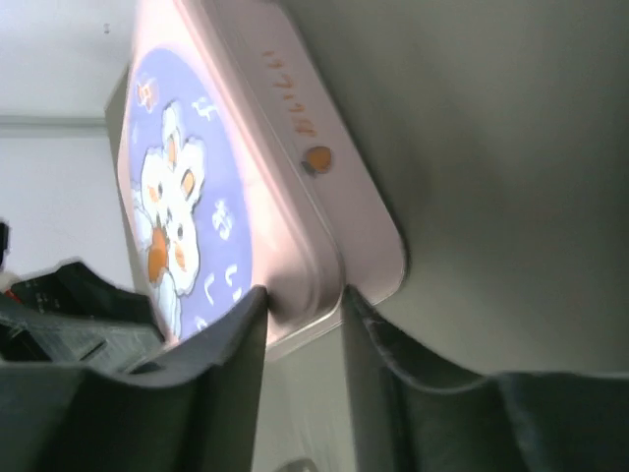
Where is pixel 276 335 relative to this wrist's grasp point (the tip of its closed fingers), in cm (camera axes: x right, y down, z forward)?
(-1.0, 1.5, -0.8)

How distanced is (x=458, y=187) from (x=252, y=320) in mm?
90

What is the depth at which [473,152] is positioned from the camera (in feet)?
0.449

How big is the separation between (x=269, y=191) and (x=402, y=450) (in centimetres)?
8.9

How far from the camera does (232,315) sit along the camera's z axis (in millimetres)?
108

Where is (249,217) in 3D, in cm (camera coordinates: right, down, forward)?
(-2.4, -0.8, 13.9)

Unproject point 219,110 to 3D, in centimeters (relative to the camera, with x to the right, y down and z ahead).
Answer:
(-3.6, -4.8, 14.4)

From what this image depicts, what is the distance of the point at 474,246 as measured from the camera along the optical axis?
0.142 m

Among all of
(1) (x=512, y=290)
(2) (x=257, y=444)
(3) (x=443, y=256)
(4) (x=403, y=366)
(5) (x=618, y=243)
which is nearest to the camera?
(4) (x=403, y=366)

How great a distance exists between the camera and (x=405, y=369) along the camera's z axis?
73 mm

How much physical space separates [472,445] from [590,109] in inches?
4.21

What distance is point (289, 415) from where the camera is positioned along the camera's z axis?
28.4 centimetres

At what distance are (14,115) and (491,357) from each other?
2.521 ft

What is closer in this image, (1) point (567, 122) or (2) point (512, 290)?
(1) point (567, 122)

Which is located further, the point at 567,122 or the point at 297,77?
the point at 297,77

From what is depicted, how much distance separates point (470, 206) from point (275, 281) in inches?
2.99

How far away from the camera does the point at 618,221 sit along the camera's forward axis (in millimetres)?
106

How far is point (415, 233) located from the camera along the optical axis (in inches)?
6.45

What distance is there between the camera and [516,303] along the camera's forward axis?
13.3 cm

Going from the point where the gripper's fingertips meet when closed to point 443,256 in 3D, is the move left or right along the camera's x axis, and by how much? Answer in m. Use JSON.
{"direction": "right", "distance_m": 0.055}

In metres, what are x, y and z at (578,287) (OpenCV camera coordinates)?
(0.080, 0.015, 0.116)

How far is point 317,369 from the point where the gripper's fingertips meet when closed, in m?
0.112

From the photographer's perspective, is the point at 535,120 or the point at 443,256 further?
the point at 443,256

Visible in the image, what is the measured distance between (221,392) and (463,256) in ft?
0.355

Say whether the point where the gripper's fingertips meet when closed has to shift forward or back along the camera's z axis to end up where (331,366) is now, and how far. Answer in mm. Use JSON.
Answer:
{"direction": "forward", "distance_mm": 80}

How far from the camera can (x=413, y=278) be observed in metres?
0.168

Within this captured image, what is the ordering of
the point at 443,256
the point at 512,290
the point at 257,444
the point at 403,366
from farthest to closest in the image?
the point at 257,444
the point at 443,256
the point at 512,290
the point at 403,366
